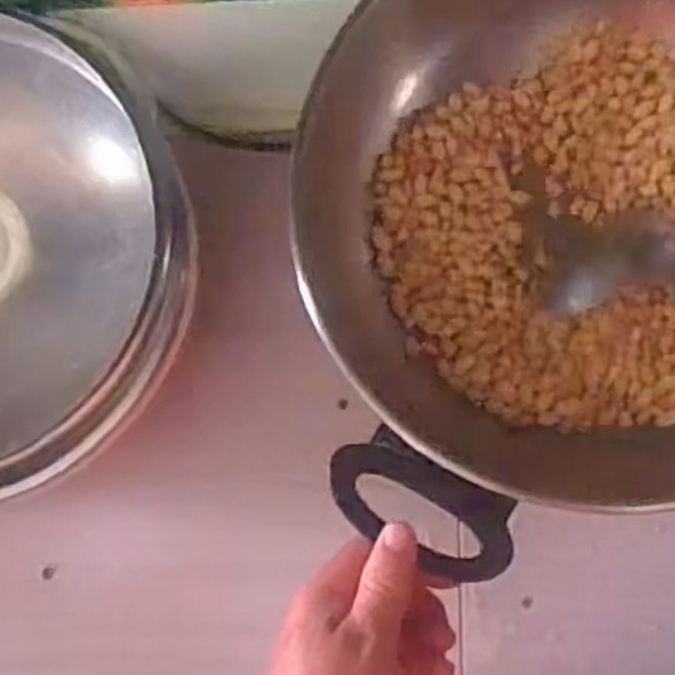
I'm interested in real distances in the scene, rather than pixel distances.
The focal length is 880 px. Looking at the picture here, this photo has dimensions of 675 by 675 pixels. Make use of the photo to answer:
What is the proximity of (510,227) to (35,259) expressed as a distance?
0.291m

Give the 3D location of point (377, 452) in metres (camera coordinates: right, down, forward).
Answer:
(0.020, 0.057, 0.436)

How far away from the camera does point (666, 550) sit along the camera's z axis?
57.0 cm

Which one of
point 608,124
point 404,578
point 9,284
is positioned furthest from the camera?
point 9,284

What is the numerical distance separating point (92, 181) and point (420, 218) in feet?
0.651

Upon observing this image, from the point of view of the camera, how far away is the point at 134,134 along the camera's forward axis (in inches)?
20.73

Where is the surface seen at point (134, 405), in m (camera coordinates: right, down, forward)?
(-0.116, 0.040, 0.523)

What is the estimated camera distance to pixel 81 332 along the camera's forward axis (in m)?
0.550

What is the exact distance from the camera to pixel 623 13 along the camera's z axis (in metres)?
0.509

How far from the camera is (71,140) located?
0.551m

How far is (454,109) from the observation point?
0.528m

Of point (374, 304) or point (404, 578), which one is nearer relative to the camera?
point (404, 578)

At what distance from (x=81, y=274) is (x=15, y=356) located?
65mm

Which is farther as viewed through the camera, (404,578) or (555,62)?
(555,62)

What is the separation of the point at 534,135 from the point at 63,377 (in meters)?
0.317

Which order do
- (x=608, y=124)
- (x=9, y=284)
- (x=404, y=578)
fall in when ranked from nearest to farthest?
(x=404, y=578), (x=608, y=124), (x=9, y=284)

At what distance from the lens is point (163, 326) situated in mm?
527

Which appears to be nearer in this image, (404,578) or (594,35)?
(404,578)

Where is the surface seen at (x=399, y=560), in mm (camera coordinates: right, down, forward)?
(29, 105, 411)

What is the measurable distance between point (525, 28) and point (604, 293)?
0.539 feet

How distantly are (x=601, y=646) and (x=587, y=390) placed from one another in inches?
7.51

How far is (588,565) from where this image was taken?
571mm

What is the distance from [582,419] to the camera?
1.619 feet
